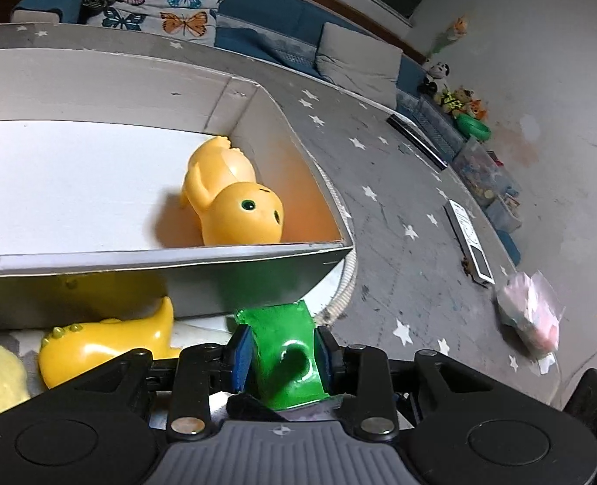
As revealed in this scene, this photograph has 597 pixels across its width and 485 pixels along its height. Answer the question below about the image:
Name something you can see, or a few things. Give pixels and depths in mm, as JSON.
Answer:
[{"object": "yellow dinosaur toy", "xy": [102, 347], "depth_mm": 115}, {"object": "remote", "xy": [470, 244], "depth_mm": 435}, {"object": "green packet", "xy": [286, 358], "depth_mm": 164}, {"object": "black bar", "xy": [416, 139], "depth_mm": 632}, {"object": "white cardboard box", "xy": [141, 260], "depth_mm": 113}, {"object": "pink bag", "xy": [530, 314], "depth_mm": 336}]

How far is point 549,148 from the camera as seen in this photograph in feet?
5.052

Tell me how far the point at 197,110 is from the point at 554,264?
6.881 feet

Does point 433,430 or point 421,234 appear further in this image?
point 421,234

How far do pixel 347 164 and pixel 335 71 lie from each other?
1634 mm

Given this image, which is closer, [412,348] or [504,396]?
[504,396]

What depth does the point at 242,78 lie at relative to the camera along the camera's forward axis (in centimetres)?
26.0

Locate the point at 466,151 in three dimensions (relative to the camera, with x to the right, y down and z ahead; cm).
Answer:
(108.0, -58.6, 182.8)

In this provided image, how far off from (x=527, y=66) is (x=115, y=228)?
2535mm

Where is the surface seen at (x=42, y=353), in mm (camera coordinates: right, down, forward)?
(-109, 46, 100)

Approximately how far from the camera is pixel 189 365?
8.5cm

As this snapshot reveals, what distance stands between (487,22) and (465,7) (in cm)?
28.6

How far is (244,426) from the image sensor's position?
59mm

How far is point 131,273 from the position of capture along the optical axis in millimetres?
113

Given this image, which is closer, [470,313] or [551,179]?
[470,313]

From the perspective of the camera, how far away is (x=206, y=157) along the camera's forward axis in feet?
0.602

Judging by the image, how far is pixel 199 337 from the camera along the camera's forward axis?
0.180 metres

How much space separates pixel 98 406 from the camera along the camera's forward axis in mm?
57
